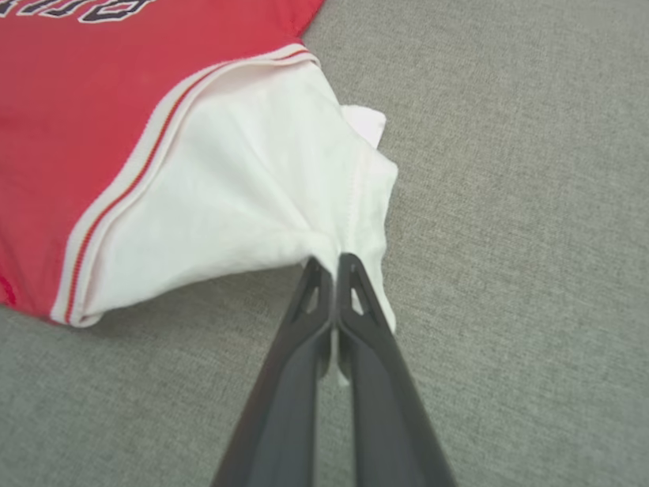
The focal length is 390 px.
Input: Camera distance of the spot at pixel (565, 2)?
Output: Estimated at 25.1 centimetres.
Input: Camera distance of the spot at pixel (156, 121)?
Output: Estimated at 15.6 centimetres.
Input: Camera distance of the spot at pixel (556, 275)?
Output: Estimated at 15.6 centimetres.
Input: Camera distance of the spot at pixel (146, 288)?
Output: Estimated at 13.0 centimetres.
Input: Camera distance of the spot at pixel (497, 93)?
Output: Estimated at 19.9 centimetres.
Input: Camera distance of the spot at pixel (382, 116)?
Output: Estimated at 18.1 centimetres.
